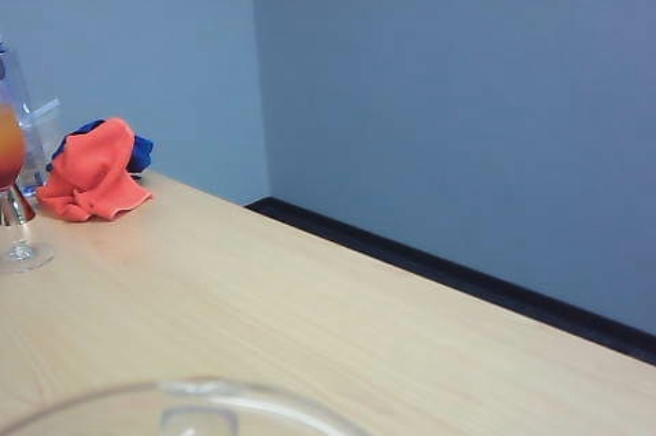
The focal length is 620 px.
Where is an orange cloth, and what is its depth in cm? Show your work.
Location: (89, 184)
Opposite edges: (38, 199), (127, 162)
Size in the image = √((127 − 38)² + (199 − 162)²) = 96 px
True size ≈ 13.6 cm
Distance from the camera = focal length × true size / size in the image = 620 × 13.6 / 96 = 87.8 cm
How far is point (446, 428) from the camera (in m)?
0.47
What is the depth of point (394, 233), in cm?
222.9
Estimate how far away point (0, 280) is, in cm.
73.3
